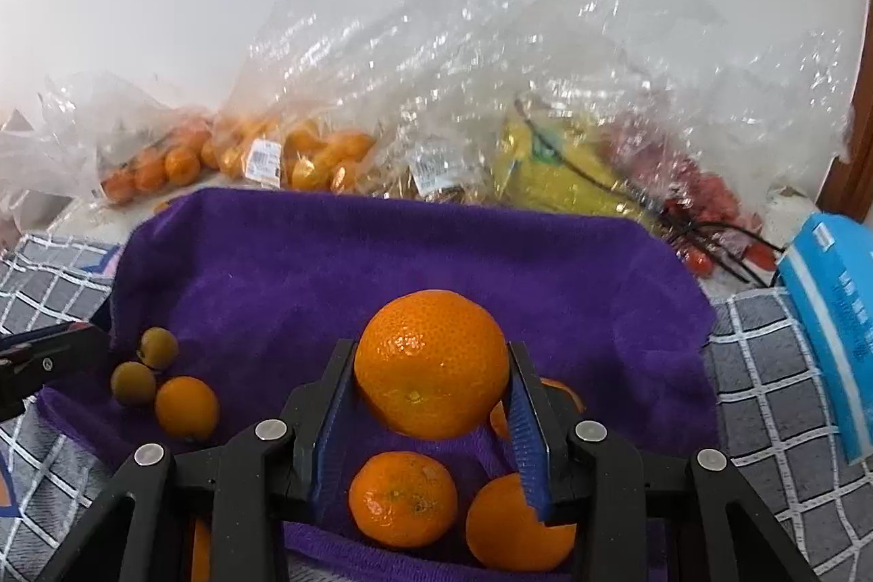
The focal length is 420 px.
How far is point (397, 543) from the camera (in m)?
0.12
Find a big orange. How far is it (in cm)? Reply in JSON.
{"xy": [432, 371], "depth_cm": 9.4}
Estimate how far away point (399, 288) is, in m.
0.25
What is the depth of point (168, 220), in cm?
26.9
